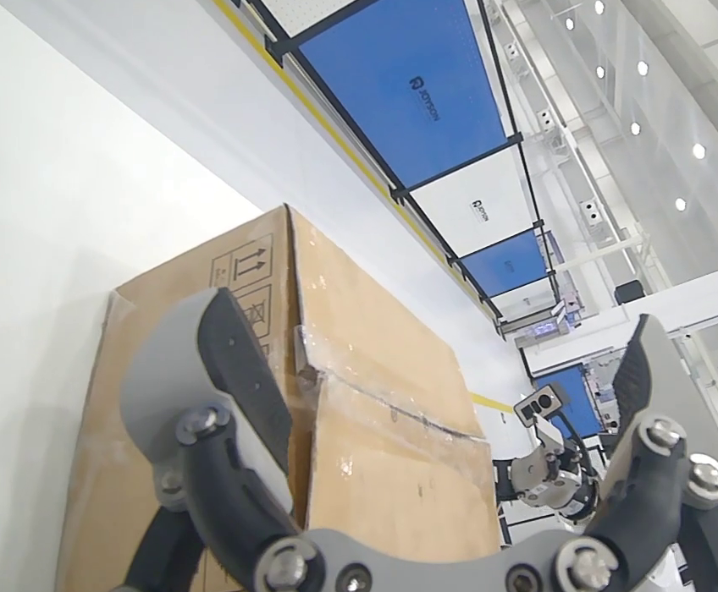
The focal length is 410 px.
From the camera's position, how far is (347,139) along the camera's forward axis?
2835mm

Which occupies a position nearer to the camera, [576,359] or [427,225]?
[427,225]

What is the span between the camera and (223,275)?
0.272m

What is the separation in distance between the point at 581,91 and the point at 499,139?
4469 mm

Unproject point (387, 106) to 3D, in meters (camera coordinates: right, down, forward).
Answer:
(0.183, -1.258, 2.675)

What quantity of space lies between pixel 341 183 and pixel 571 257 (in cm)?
478.6

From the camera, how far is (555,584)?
0.052m

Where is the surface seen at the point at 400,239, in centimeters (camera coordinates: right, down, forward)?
(32.3, -44.1, 316.0)

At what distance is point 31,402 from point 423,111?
2.870 metres

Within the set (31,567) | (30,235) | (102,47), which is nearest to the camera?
(31,567)

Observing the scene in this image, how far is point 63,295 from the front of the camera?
0.309m

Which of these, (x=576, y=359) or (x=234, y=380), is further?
(x=576, y=359)

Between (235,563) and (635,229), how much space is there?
725.1 cm

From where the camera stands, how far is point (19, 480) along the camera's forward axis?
0.248m

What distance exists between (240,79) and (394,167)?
4.858ft

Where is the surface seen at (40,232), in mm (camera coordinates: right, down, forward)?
(-218, -44, 312)

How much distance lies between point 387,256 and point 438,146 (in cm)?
97.1

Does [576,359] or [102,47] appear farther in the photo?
[576,359]

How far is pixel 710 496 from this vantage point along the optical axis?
6.2cm

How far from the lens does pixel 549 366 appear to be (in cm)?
554.0

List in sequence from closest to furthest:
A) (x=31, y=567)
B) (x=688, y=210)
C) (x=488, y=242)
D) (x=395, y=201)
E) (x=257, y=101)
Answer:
(x=31, y=567), (x=257, y=101), (x=395, y=201), (x=488, y=242), (x=688, y=210)

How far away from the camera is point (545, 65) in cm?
595.7

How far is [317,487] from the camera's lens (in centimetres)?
18.8
